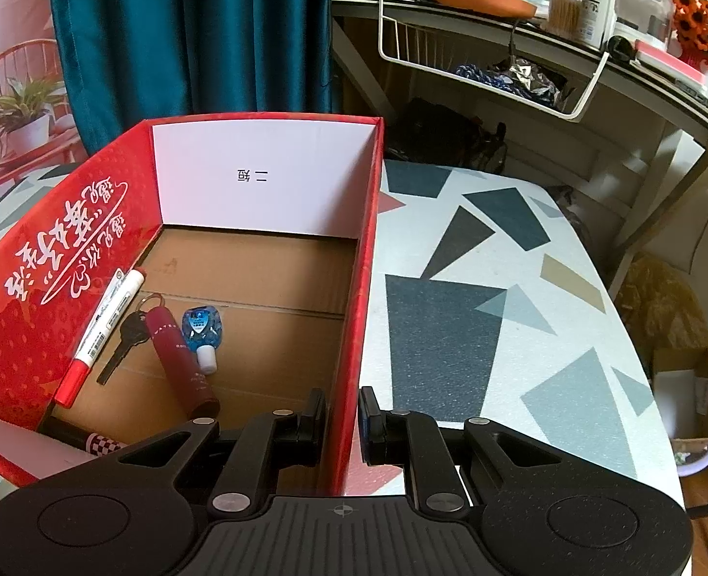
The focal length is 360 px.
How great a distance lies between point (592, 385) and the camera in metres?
0.27

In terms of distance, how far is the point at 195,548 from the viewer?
41 millimetres

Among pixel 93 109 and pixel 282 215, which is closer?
pixel 282 215

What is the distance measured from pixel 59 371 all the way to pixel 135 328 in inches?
3.09

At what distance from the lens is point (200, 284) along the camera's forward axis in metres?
0.30

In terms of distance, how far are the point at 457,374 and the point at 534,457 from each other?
21.0cm

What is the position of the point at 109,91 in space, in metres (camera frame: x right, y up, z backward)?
(-0.441, 0.372, -0.477)

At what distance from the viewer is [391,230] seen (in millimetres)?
410

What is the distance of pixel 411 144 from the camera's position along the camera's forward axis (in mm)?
867

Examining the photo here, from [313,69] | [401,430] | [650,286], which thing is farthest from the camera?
[650,286]

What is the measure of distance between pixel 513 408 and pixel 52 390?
1.168 feet

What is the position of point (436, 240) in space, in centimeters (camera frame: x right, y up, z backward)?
(9.4, 5.5, -40.3)

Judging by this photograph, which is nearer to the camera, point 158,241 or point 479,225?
point 158,241

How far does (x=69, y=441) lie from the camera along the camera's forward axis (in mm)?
173

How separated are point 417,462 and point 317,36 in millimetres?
711

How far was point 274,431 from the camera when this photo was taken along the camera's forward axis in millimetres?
84

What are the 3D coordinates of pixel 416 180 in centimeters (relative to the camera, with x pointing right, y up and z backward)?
(9.3, 15.7, -51.0)

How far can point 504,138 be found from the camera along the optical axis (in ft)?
3.20

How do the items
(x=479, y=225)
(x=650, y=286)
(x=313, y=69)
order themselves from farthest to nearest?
(x=650, y=286)
(x=313, y=69)
(x=479, y=225)

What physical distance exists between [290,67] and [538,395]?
2.125ft

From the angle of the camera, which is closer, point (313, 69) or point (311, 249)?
point (311, 249)

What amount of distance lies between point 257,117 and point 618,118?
1.09 m

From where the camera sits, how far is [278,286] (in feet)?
1.00
